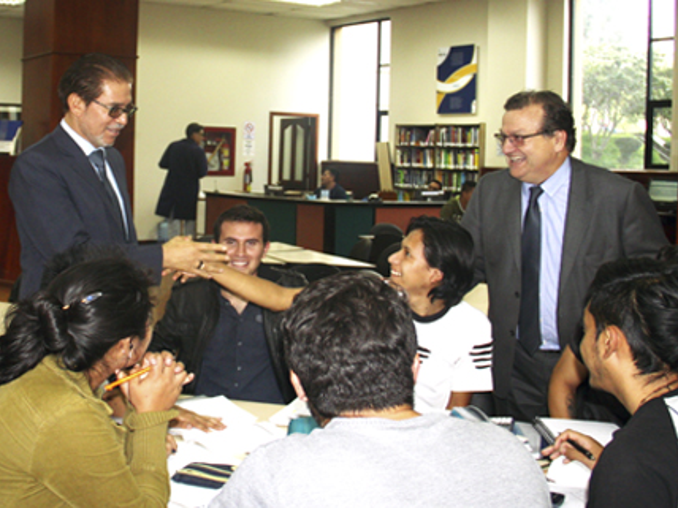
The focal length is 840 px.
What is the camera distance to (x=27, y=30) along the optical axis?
834cm

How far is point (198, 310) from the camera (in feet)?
9.52

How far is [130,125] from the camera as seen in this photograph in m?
8.09

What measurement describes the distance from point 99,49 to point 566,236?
251 inches

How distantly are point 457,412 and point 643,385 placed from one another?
51 centimetres

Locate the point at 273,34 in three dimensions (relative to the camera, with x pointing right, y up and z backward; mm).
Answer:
(-1165, 3895, -14873)

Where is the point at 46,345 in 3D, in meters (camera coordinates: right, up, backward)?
(-0.58, -0.18, -1.65)

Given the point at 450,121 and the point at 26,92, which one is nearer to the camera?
the point at 26,92

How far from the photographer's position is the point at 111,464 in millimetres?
1553

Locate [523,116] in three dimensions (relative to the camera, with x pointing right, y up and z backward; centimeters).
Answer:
(61, 46, -283)

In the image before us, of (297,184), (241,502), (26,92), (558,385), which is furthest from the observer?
(297,184)

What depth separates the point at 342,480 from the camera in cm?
113

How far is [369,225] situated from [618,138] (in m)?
3.92

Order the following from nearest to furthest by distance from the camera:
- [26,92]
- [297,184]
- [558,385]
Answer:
[558,385] → [26,92] → [297,184]

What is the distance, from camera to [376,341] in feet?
4.25

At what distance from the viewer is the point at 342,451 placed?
1154mm

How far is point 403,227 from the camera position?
35.3 ft

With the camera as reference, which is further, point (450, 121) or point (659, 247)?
point (450, 121)

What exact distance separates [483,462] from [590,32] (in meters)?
11.7

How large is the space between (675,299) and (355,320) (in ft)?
2.13

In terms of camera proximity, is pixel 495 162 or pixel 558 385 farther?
pixel 495 162

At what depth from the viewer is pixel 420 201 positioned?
1083cm

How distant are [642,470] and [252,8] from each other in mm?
13595
